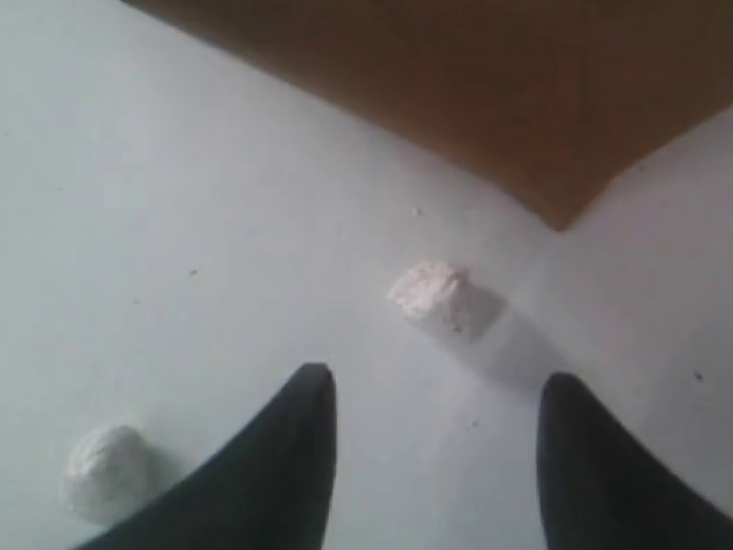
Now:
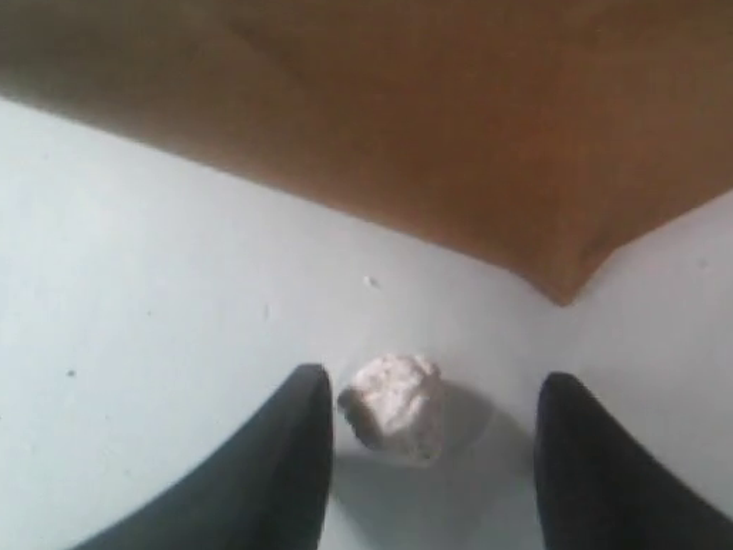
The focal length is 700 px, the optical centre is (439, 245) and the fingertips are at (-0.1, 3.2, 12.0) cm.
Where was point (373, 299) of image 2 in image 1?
[418, 225]
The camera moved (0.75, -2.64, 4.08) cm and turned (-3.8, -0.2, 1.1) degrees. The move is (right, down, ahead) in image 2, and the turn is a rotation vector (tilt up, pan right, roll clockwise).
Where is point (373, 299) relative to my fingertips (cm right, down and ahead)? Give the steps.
Same point in image 1: (418, 225)
Lens distortion: small
Corrected for the turn = (418, 225) rotated by (3.8, 0.2, -1.1) degrees = (420, 179)
Shift in y = 179 - 299 = -120 px
Pixels from centre = 179 - 245 = -66 px
Depth = (focal length * move down - pixels from centre * move ahead) / shift = (700 * (-2.64) - (-66) * 4.08) / (-120) = (-1848 - (-269.28)) / (-120) = -1578.72 / (-120) = 13.2 cm
Right of the camera = (x - centre x) * depth / focal length = (373 - 439) * 13.2 / 700 = -1.2 cm
Down from the camera = (y - centre y) * depth / focal length = (299 - 245) * 13.2 / 700 = 1.0 cm
Offset = (right, down, depth) - fingertips = (-1.2, 1.0, 13.2) - (-0.1, 3.2, 12.0) = (-1.1, -2.2, 1.2) cm
Would closing now pinch that exact spot? no
